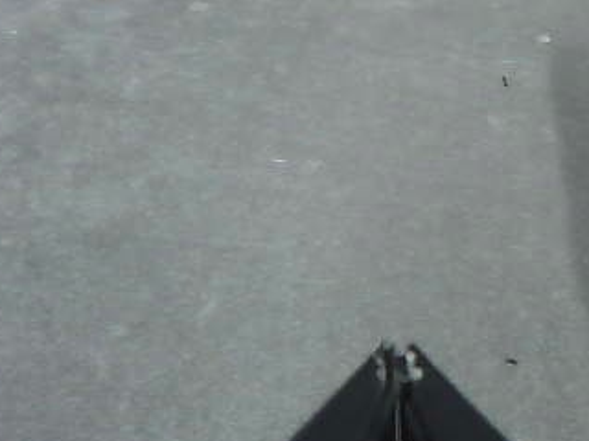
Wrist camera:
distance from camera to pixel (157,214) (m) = 0.370
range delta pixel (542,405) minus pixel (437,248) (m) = -0.073
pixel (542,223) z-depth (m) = 0.370
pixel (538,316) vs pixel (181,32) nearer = pixel (538,316)
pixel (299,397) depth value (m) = 0.284
